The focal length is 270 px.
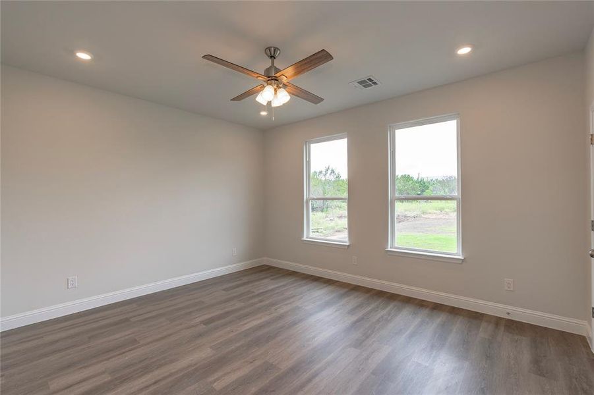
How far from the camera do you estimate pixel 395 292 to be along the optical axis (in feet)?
12.4

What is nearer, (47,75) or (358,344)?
(358,344)

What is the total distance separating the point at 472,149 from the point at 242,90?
2.94m

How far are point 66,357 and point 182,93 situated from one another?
10.2 feet

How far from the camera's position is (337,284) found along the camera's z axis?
13.7 ft

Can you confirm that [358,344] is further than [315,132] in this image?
No

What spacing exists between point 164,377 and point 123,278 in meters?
2.11

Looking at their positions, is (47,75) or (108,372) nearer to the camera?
(108,372)

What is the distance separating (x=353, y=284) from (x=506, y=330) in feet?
6.28

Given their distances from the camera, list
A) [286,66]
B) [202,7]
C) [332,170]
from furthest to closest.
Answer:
[332,170]
[286,66]
[202,7]

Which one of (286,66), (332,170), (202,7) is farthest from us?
(332,170)

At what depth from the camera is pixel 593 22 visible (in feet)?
7.13

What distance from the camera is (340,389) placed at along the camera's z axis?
6.17 feet

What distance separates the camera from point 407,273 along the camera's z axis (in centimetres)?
368

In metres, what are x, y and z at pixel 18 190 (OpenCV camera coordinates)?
(-3.00, -0.07, 2.88)

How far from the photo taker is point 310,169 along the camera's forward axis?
198 inches

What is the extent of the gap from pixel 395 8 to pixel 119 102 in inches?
139

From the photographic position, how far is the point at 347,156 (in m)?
4.37

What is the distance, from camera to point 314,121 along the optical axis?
15.6 feet

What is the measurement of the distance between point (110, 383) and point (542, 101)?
15.3ft

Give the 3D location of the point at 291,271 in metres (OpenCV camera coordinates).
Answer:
(-0.10, 1.38, 5.00)

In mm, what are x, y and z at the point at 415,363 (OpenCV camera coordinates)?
(958, 1346, 2176)

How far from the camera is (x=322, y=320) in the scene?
294cm
